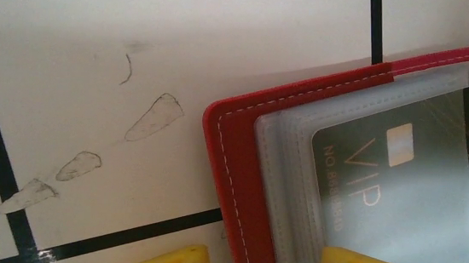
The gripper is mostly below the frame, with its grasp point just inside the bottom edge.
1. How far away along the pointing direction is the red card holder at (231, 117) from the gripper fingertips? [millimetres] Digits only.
7
